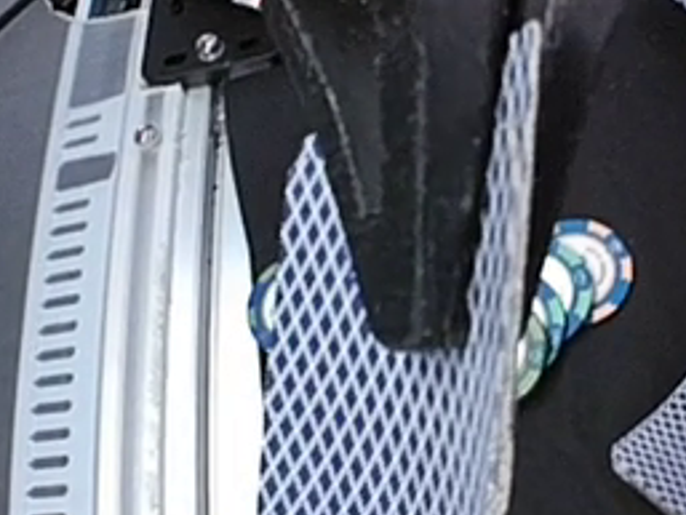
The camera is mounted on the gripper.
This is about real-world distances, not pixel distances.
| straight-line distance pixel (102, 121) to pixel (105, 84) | 0.022 m |
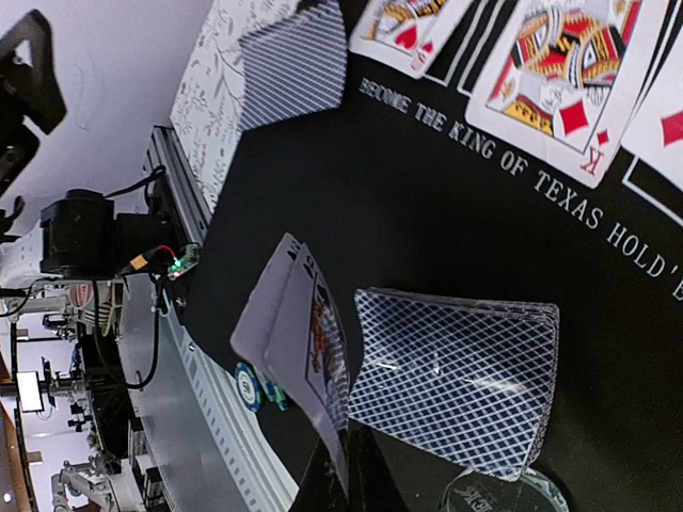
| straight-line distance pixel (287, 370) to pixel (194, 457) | 0.411 m |
